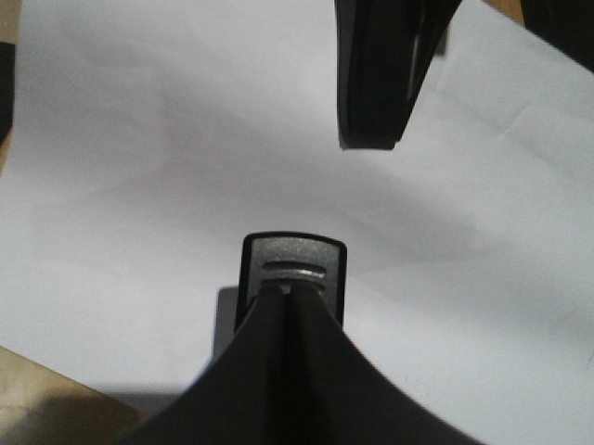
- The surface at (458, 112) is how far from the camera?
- 26.8 centimeters
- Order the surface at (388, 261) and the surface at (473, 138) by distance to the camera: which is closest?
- The surface at (388, 261)
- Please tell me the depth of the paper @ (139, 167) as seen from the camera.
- 22.2 centimeters
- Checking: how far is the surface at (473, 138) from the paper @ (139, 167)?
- 18.2 centimeters
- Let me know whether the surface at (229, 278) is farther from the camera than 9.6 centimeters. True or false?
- True
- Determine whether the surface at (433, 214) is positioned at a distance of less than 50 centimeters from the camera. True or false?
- True
